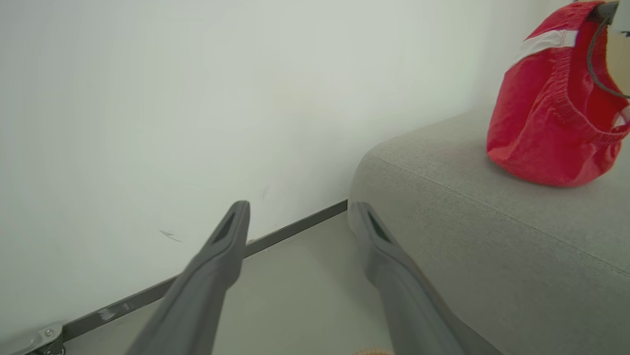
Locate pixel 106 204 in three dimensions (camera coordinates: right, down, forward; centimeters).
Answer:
(-45.3, 5.7, 52.8)

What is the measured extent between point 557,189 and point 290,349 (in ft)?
1.930

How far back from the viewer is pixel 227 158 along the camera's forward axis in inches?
25.49

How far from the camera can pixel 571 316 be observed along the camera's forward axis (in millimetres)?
319

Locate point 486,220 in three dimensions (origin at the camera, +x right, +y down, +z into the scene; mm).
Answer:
(273, 68, 408)

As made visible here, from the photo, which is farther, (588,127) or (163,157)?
(163,157)

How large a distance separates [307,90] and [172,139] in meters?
0.358

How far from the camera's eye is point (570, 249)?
0.330m

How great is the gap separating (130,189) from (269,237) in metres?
0.416

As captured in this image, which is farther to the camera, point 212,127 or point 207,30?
point 212,127

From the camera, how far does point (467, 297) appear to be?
0.446 m

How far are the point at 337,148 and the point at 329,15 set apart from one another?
1.195 ft

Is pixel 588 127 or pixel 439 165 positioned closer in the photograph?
pixel 588 127

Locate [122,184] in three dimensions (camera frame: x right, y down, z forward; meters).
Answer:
(-0.418, 0.014, 0.533)

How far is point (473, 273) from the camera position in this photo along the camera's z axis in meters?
0.426

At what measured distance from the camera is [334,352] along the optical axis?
54.6 centimetres

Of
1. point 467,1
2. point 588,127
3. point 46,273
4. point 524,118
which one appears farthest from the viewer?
point 467,1

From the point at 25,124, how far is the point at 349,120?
74.4 centimetres

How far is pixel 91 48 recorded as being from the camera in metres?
0.431

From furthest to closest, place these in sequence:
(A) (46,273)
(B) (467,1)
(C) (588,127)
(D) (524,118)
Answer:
(B) (467,1), (A) (46,273), (D) (524,118), (C) (588,127)

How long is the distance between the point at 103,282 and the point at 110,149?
33.6 centimetres

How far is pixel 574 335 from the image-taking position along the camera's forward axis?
31.9 centimetres

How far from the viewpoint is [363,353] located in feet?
1.273
